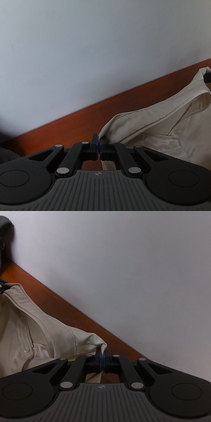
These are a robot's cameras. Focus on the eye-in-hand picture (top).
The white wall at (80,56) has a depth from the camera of 21.4 centimetres.
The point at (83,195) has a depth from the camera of 4.3 centimetres.
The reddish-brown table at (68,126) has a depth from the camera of 24.3 centimetres.
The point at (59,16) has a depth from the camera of 14.1 centimetres.
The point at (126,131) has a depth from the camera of 13.9 centimetres.
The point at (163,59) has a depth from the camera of 29.1 centimetres.
